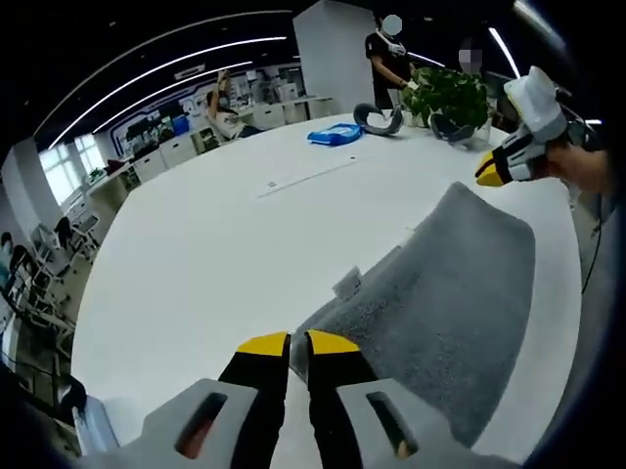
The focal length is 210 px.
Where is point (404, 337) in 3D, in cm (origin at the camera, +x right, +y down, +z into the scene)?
(8.3, 8.3, 14.4)

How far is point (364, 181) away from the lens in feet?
1.19

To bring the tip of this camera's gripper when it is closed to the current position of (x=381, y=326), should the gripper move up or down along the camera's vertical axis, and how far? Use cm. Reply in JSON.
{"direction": "down", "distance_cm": 2.4}

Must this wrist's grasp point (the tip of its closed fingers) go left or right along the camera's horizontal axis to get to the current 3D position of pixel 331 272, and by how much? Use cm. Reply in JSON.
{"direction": "right", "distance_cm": 3.0}

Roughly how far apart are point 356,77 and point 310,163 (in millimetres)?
2846

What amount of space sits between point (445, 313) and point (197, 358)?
24.1cm

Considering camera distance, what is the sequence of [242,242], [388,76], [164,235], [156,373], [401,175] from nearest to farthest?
[156,373], [242,242], [164,235], [401,175], [388,76]

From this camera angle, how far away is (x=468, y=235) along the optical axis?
213 millimetres

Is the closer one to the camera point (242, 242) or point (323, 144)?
point (242, 242)

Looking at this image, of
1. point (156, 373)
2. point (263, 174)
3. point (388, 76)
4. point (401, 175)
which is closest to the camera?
point (156, 373)

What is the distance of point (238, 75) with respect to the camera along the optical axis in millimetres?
4359

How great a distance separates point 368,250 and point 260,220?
16.7 centimetres

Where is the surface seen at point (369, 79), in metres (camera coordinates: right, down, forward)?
(0.916, -2.252, 2.219)

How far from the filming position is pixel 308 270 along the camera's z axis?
22.6cm

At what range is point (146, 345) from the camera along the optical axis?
0.16 m

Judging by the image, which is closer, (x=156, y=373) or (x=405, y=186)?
(x=156, y=373)

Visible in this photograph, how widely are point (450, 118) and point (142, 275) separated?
95.7 cm

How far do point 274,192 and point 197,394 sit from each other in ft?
1.16

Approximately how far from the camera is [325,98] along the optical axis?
260.6cm

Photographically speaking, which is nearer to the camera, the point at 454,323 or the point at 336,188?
the point at 454,323

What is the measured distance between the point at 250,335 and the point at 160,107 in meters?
6.24

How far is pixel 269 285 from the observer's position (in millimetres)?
217

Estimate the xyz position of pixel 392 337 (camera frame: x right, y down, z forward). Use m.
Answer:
(0.072, 0.082, 0.145)

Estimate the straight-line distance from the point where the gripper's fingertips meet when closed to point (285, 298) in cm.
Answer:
8.0

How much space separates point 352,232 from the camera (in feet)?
0.86

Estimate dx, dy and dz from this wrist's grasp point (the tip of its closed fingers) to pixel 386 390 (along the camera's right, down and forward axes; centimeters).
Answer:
(3.0, 0.1, -7.3)

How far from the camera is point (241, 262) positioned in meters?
0.25
